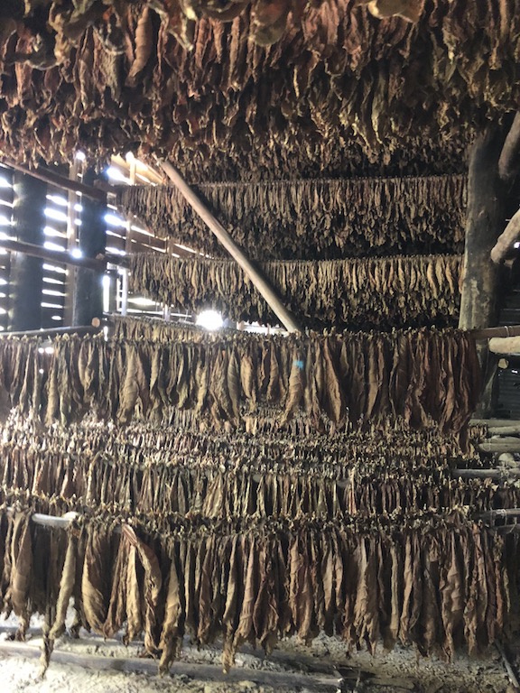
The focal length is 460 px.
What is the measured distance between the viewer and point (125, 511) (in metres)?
2.56

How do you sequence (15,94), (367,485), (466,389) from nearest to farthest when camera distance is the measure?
1. (15,94)
2. (466,389)
3. (367,485)

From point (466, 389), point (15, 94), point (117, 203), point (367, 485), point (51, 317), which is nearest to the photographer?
point (15, 94)

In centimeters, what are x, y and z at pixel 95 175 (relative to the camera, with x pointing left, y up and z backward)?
(130, 135, -362)

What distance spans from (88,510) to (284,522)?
1.11 m

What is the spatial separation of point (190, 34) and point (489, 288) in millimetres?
2686

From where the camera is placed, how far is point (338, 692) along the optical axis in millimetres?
3271

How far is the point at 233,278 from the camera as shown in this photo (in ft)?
13.9

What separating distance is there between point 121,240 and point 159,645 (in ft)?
18.1

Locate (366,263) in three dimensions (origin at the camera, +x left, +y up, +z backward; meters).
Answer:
(-0.91, 0.70, -3.91)

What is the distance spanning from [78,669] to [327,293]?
11.8 feet

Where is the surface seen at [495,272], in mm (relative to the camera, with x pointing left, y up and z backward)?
(-1644, 521, -3215)

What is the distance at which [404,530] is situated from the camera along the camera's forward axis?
8.00ft

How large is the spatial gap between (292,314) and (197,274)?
3.20 feet

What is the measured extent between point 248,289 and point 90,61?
271 centimetres

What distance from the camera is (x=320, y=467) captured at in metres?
3.43

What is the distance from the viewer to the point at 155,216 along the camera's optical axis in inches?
159

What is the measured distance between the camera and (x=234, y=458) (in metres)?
3.59

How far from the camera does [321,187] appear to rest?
3.70m

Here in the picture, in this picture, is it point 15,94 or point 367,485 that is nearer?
point 15,94

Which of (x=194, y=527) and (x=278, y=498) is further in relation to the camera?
(x=278, y=498)

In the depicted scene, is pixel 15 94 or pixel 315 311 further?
pixel 315 311

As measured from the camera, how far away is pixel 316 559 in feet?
7.83
